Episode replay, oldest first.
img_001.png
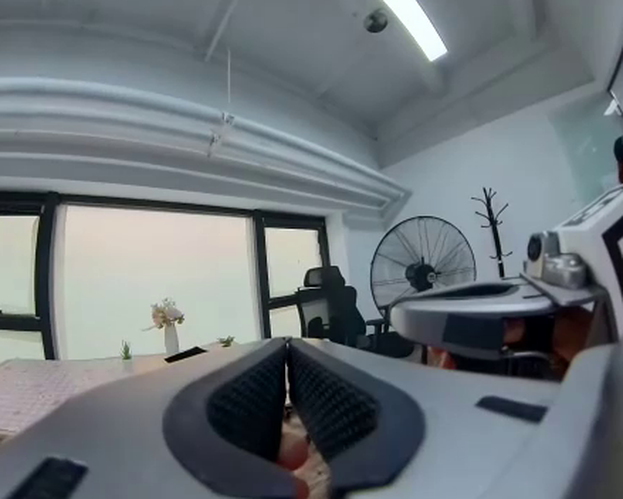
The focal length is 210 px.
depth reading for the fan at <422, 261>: 4.6 feet
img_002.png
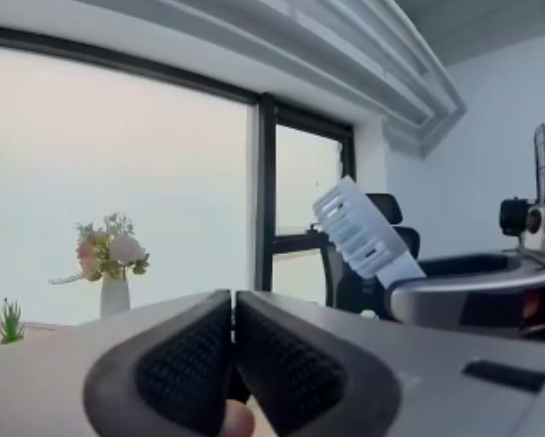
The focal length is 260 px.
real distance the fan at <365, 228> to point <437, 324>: 0.2 feet
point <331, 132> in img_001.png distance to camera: 8.1 feet
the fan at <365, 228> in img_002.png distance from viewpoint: 0.5 feet
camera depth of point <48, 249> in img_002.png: 2.7 feet
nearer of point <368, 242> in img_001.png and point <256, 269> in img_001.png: point <256, 269> in img_001.png
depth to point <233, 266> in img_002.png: 4.7 feet
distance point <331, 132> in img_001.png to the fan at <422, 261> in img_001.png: 6.3 feet
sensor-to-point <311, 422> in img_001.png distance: 0.3 feet
